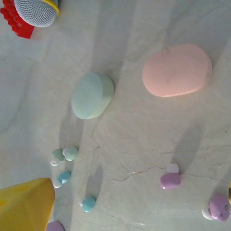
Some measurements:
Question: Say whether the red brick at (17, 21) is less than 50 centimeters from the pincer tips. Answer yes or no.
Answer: Yes

